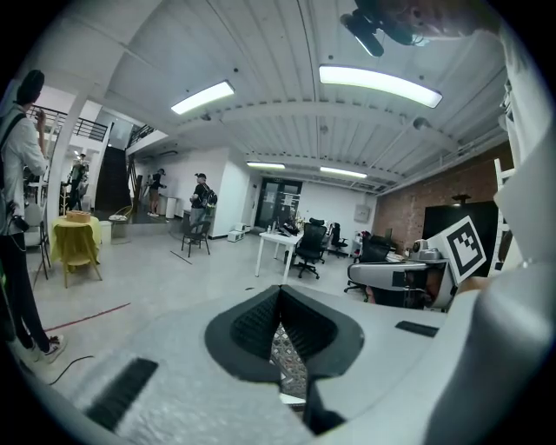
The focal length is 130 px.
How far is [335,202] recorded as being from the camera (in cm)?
485.2

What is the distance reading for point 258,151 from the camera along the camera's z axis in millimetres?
3702

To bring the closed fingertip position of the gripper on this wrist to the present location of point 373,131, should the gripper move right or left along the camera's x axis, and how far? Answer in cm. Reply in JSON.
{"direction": "right", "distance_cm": 166.4}

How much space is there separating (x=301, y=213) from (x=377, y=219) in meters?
2.883

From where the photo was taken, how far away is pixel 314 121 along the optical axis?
195.8cm

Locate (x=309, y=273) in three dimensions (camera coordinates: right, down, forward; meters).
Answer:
(0.681, 1.111, 2.681)

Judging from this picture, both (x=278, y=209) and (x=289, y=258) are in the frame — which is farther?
(x=278, y=209)

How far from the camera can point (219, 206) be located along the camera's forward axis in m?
3.573

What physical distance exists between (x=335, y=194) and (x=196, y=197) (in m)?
4.669

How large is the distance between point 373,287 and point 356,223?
538.9cm

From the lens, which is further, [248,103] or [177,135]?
[177,135]

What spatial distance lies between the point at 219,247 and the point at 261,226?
101.01 inches

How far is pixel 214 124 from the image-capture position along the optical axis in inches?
85.62

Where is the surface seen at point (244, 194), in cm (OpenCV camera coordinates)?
(-121.5, -100.5, 462.8)

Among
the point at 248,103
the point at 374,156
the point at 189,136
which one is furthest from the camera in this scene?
the point at 189,136

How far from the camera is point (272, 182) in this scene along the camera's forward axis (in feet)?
17.722

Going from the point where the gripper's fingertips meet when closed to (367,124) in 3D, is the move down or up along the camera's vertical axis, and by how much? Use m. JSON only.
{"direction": "up", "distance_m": 1.659}

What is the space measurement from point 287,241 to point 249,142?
2.874 m

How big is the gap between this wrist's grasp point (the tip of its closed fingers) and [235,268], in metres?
2.443

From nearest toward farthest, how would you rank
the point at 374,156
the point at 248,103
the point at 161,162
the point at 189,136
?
the point at 248,103 < the point at 374,156 < the point at 189,136 < the point at 161,162

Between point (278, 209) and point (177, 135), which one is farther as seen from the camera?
point (278, 209)

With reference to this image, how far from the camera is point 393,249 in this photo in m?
2.477

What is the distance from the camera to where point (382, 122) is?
128.1 cm

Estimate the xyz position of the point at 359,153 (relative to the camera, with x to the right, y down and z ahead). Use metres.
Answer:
(1.910, -1.616, 2.601)

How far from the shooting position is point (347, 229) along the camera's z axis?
474.6 centimetres

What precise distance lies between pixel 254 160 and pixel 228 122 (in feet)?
5.600

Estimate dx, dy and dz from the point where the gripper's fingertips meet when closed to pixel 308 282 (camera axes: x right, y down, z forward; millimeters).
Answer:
(556, 1067, 2138)
